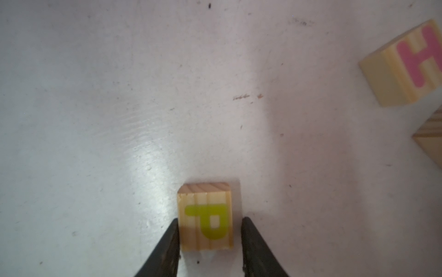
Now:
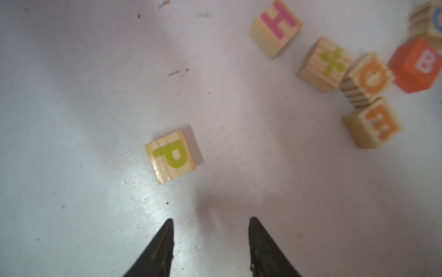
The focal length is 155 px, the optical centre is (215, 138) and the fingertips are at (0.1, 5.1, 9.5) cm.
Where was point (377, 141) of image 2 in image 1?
out of view
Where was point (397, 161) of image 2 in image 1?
out of view
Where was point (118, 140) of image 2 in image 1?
[153, 169]
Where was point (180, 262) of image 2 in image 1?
out of view
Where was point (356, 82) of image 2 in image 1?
out of view
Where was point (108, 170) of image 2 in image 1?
[134, 204]
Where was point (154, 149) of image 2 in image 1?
[189, 205]
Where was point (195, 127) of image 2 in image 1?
[254, 176]
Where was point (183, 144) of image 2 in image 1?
[228, 211]
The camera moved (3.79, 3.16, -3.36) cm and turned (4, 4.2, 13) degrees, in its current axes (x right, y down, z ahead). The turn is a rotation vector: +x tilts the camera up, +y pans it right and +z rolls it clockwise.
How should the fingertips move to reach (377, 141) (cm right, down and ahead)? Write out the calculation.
In image 1: out of view, so can't triangulate
Estimated depth: about 12.4 cm
Right of the camera = (x - centre x) * depth / focal length = (377 - 215) * 12.4 / 155 = 13.0 cm
Down from the camera = (y - centre y) * depth / focal length = (141 - 138) * 12.4 / 155 = 0.2 cm
Offset = (right, down, depth) - fingertips = (13.0, 0.2, 12.4) - (0.1, 5.1, 9.5) = (12.9, -4.9, 2.9) cm
Would closing now pinch that exact spot? no
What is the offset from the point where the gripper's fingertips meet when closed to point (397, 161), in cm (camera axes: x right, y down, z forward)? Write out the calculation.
In image 1: out of view, so can't triangulate
Estimated depth: about 14.0 cm
Right of the camera = (x - centre x) * depth / focal length = (397 - 215) * 14.0 / 155 = 16.4 cm
Down from the camera = (y - centre y) * depth / focal length = (161 - 138) * 14.0 / 155 = 2.1 cm
Offset = (right, down, depth) - fingertips = (16.4, 2.1, 14.0) - (0.1, 5.1, 9.5) = (16.3, -3.0, 4.5) cm
Would closing now pinch that exact spot? no
